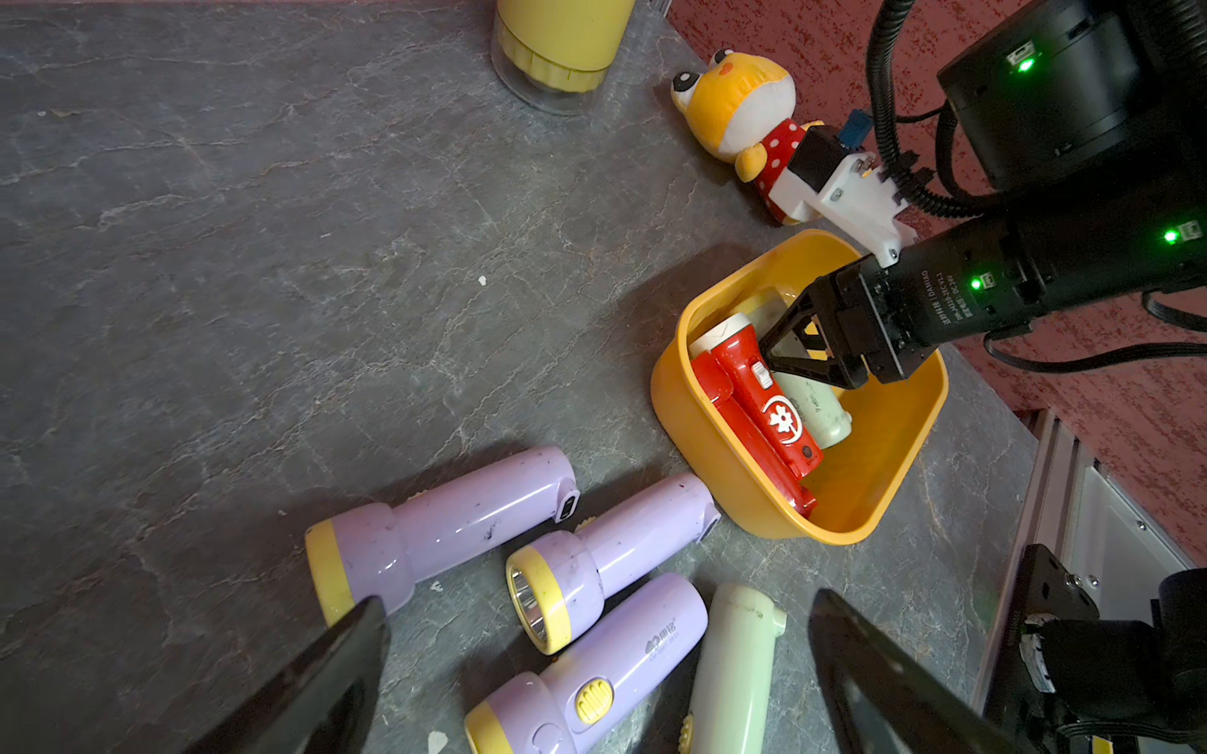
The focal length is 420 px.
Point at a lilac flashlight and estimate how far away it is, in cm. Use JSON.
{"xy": [567, 572], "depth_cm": 19.4}
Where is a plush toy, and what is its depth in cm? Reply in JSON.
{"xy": [735, 103], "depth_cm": 40.9}
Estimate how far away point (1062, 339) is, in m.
0.48
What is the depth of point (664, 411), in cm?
28.2
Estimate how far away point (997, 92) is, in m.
0.18
